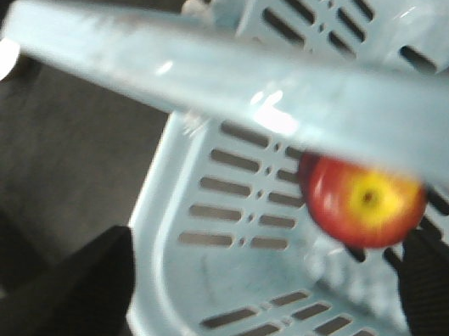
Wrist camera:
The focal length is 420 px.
Prompt: From the wrist camera view, is the red apple at (363,203) on the gripper's left side?
Response: Nope.

Prompt: how far to strafe and how far to raise or lower to aim at the blurred handle at (280,90)
Reply in plain English.
Response: About 0.1 centimeters to the right and 5.2 centimeters up.

Prompt: Ignoring left-right and up-down, how far ahead of the fingers along the approach axis is the red apple at (363,203)? Reply in plain English.
Response: Estimated 10.3 centimeters.

